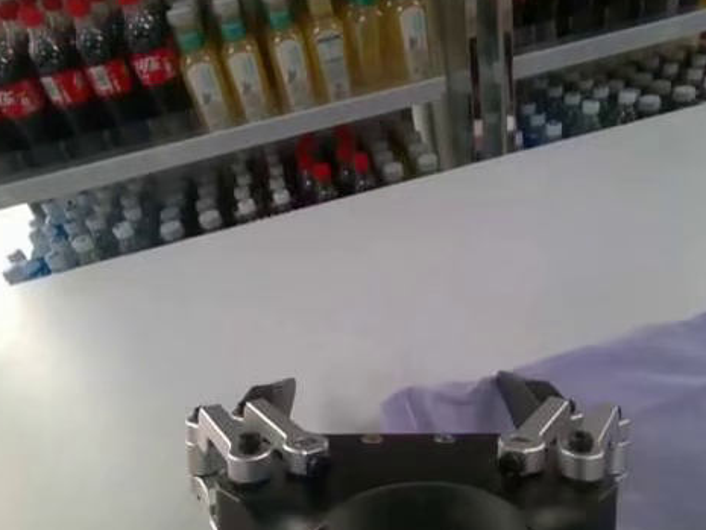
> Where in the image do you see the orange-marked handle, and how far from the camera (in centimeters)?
Not found
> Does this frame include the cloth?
Yes
